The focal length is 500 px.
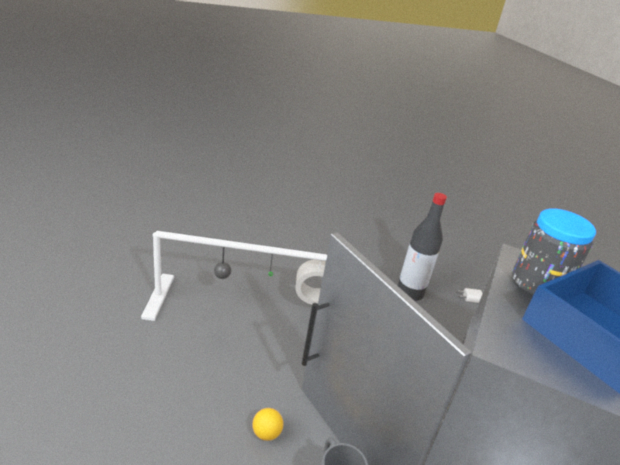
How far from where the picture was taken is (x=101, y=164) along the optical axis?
1.740 m

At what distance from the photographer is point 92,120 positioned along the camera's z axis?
2042 millimetres

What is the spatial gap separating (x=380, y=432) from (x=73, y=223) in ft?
3.453

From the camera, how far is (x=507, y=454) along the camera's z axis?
68.5 cm

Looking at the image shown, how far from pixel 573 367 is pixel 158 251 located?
850 millimetres

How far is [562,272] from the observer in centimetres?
72.7

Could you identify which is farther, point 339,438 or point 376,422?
point 339,438

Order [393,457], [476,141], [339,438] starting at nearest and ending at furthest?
[393,457]
[339,438]
[476,141]

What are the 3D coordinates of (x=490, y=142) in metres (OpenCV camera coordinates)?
(0.889, -0.440, 2.465)

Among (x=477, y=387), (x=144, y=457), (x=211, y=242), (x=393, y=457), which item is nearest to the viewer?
(x=477, y=387)

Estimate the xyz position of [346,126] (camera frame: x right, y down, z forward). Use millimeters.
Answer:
(171, -502, 2381)

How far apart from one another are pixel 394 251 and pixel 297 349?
0.532 m

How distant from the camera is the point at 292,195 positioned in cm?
174.0

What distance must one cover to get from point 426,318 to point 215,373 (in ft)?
1.764

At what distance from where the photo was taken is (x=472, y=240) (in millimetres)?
1649

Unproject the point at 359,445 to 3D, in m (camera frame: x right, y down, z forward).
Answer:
(0.089, 0.378, 0.891)

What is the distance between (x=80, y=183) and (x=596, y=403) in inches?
60.19

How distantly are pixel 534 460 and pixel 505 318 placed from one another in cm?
18.8

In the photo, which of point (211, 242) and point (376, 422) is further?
point (211, 242)

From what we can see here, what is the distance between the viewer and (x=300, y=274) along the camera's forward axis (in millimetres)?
1173

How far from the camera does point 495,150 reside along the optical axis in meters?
2.383

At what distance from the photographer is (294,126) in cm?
228.9

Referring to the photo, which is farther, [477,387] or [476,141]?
[476,141]
